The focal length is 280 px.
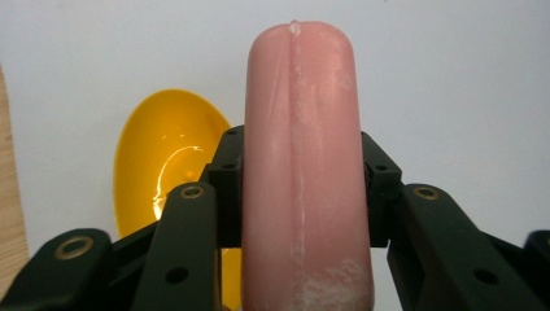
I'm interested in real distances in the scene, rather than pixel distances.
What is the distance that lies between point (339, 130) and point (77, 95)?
229mm

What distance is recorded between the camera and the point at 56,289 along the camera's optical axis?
0.159 ft

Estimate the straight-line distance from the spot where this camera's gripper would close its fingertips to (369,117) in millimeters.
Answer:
155

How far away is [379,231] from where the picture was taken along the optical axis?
0.278ft

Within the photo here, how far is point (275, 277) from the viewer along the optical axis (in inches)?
2.68

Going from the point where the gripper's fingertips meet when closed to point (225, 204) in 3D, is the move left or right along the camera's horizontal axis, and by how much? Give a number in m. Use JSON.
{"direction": "left", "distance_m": 0.019}

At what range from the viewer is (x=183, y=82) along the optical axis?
0.771 feet

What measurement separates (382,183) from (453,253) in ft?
0.089

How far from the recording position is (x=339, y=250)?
0.068 m

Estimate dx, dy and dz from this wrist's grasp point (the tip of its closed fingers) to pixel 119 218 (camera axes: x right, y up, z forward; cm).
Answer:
(-8.1, -3.6, 3.1)

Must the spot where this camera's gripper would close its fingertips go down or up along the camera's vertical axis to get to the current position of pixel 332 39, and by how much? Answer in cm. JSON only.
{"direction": "up", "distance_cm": 3.0}

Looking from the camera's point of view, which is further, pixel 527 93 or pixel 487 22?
pixel 487 22

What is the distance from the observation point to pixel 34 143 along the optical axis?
0.666ft

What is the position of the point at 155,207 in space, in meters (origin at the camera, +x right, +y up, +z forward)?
(-0.071, -0.031, 0.167)

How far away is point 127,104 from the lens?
8.77 inches

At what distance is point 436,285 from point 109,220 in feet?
0.648

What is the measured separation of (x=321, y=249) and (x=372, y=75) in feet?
0.742

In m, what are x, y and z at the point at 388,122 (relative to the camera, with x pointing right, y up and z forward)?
(0.096, 0.028, 0.239)

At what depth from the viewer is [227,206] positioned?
3.23 inches

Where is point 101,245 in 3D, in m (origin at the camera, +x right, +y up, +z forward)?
(-0.036, -0.019, 0.058)

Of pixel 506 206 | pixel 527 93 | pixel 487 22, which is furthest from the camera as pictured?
pixel 487 22

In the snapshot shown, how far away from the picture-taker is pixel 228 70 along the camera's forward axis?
24.5cm

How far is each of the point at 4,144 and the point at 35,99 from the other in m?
0.051

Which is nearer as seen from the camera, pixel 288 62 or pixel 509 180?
pixel 288 62

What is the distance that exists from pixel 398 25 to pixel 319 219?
28.5 centimetres

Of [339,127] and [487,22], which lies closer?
[339,127]

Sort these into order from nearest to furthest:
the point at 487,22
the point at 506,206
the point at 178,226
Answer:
the point at 178,226 < the point at 506,206 < the point at 487,22
